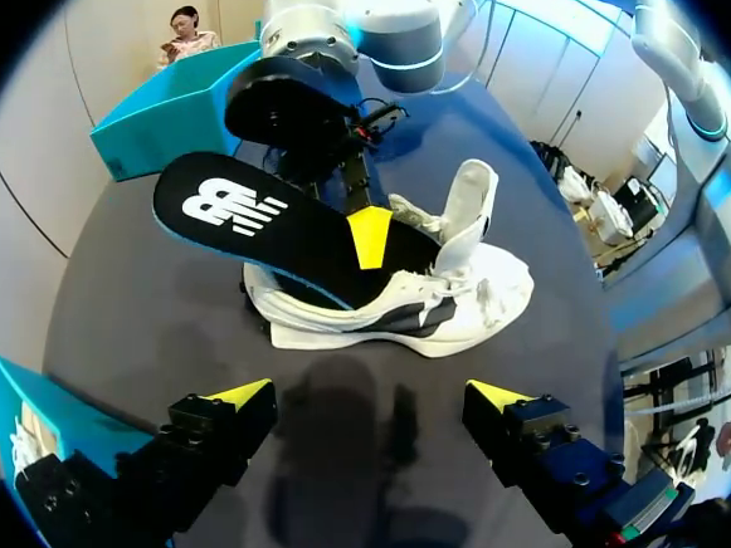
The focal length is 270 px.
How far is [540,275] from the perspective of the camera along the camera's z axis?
32.5 centimetres

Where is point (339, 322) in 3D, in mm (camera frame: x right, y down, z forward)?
(-20, 36, 194)

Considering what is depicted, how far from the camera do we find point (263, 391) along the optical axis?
3.52 inches

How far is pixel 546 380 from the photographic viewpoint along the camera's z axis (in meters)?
0.252

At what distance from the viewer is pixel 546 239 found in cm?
36.3

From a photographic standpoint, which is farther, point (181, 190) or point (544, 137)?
point (544, 137)

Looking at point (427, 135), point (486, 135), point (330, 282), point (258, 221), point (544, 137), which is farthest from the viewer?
point (544, 137)

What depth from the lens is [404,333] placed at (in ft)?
0.764

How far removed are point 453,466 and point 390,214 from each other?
0.243m

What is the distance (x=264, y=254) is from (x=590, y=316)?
444 millimetres

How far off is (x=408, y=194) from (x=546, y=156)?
7.259ft

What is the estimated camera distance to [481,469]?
200 mm

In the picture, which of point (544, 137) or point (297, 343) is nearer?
point (297, 343)

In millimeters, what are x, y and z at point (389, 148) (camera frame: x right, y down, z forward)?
(40, -214, 417)

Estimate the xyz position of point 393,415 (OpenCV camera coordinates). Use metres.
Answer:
(0.026, 0.134, 0.227)

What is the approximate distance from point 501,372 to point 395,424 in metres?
0.131

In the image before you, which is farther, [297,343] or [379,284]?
[297,343]

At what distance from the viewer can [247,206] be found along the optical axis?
0.125 meters

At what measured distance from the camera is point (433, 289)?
19.3cm

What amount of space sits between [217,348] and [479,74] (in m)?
2.324

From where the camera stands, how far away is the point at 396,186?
14.60 inches

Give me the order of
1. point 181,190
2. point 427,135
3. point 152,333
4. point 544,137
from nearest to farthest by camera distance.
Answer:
point 181,190 < point 152,333 < point 427,135 < point 544,137

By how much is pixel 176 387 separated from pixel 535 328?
426 millimetres
